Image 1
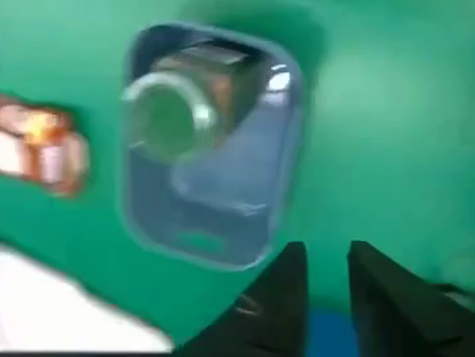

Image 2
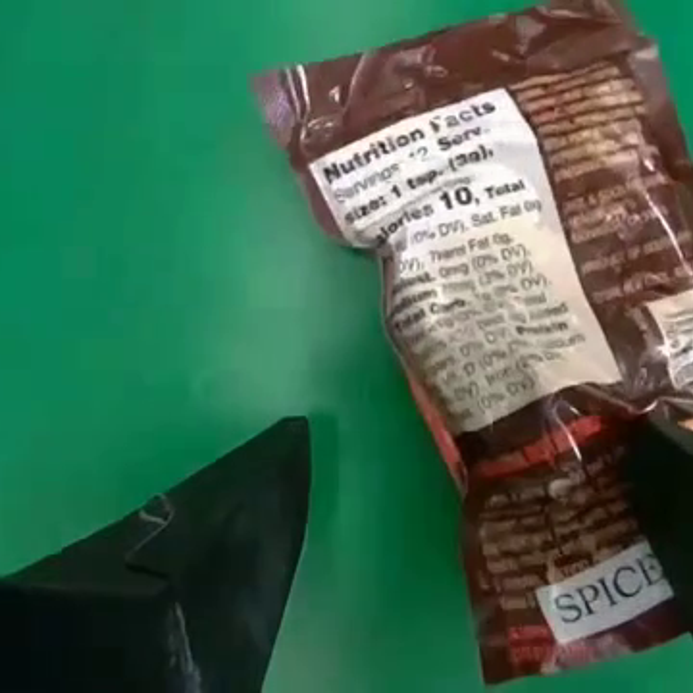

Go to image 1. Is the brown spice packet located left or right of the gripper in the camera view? left
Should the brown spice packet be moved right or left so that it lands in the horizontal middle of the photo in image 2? left
